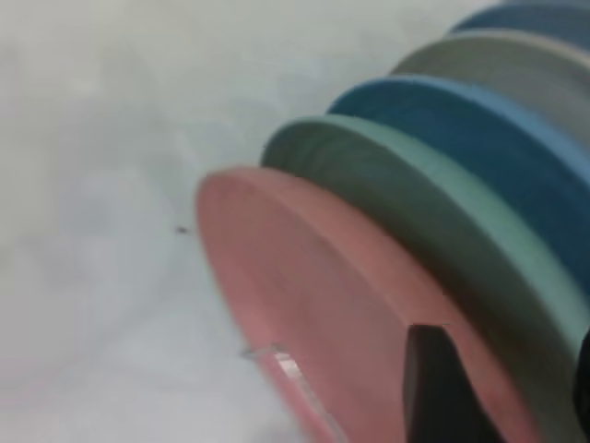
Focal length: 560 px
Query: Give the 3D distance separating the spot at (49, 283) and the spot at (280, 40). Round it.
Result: 9 in.
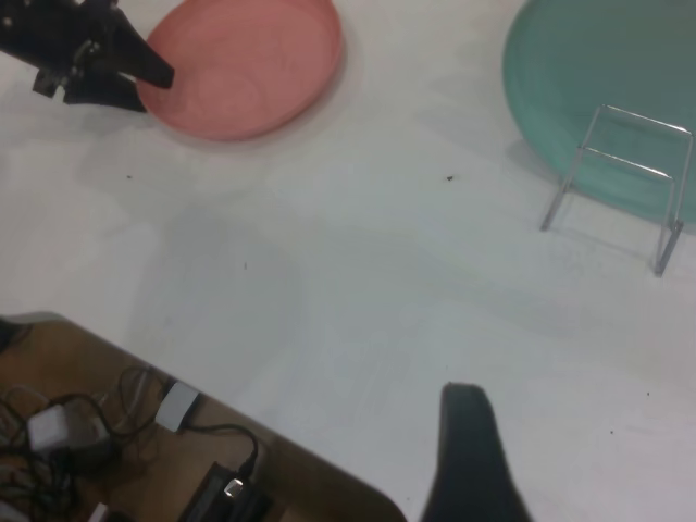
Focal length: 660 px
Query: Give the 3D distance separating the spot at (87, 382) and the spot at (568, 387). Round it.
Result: 53 in.
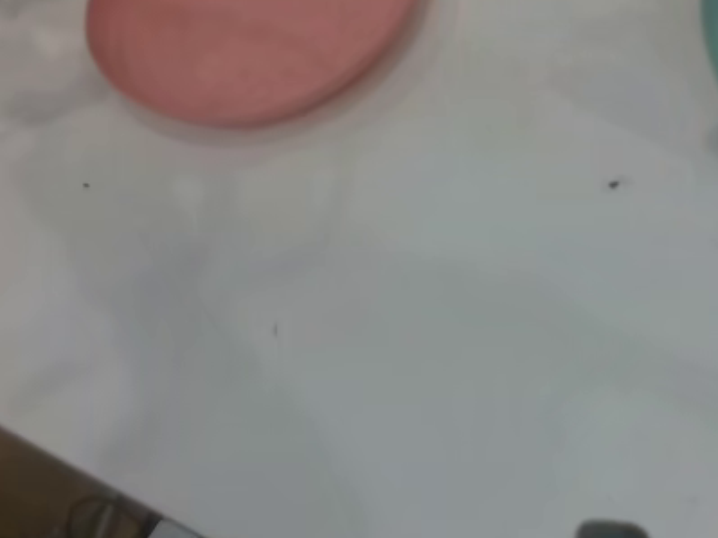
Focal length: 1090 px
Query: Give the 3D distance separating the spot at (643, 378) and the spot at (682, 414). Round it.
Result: 1 in.
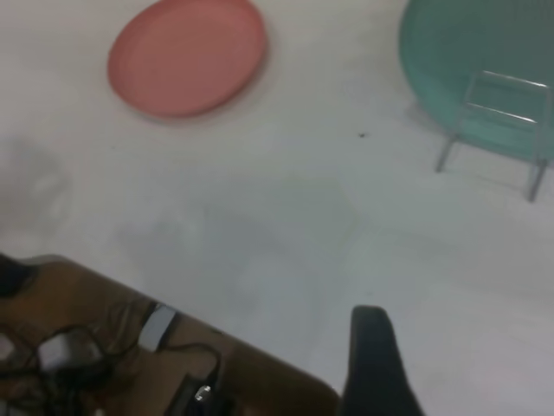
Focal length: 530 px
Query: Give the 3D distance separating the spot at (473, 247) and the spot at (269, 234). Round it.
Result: 7 in.
